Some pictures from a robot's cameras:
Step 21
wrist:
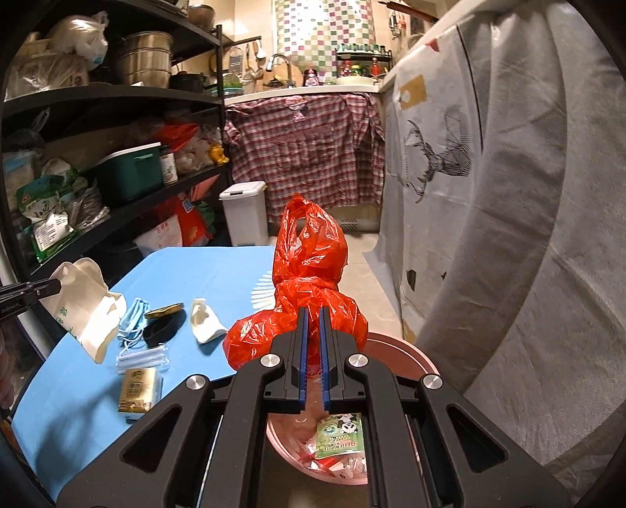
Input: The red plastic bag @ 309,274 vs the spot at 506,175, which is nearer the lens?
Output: red plastic bag @ 309,274
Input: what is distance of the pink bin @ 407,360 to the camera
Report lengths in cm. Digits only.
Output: 33.7
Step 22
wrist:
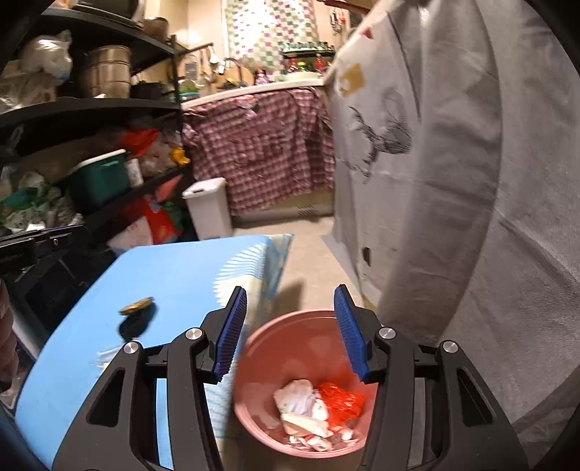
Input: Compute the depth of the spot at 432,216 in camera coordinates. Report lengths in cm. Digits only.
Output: 23.4
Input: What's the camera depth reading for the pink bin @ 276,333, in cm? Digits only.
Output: 35.5
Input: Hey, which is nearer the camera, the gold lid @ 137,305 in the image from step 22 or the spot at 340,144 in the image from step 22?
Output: gold lid @ 137,305 in the image from step 22
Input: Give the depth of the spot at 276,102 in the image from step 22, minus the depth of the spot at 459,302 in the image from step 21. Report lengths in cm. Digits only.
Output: 75.3
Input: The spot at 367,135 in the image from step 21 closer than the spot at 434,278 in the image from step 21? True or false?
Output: false
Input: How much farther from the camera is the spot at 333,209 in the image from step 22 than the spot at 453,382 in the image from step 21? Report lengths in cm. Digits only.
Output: 107.8
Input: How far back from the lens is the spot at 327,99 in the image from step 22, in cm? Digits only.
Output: 101.1
